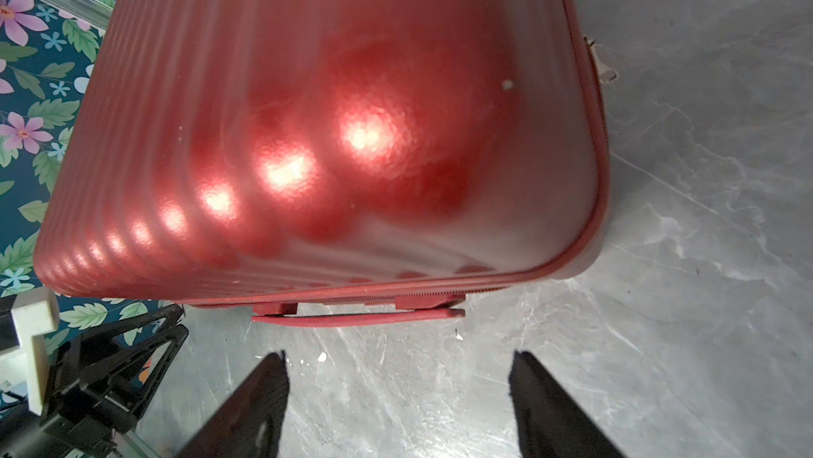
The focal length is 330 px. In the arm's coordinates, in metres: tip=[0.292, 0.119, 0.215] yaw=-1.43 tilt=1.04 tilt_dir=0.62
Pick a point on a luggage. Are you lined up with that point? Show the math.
Luggage: at (375, 49)
Spot straight below the gripper: (561, 342)
Gap right in the picture ≈ 0.035 m, after correcting for the viewing angle (in raw pixels, the point is left of the landing spot)
Gap up in the picture ≈ 0.055 m
Picture right, in the arm's axes = (cos(yaw), sin(yaw)) = (cos(-1.43), sin(-1.43)) = (0.140, -0.990)
Picture up, in the arm's axes = (-sin(yaw), cos(yaw)) = (0.990, 0.140)
Move = gap right · picture right + gap up · picture up = 0.035 · (0.140, -0.990) + 0.055 · (0.990, 0.140) = (0.059, -0.027) m
New position = tip + move = (0.292, 0.119) + (0.059, -0.027) = (0.351, 0.092) m
Length of the move = √(0.059² + (-0.027)²) = 0.065 m
Lined up (within 0.02 m)? 0.065 ≥ 0.02, so no
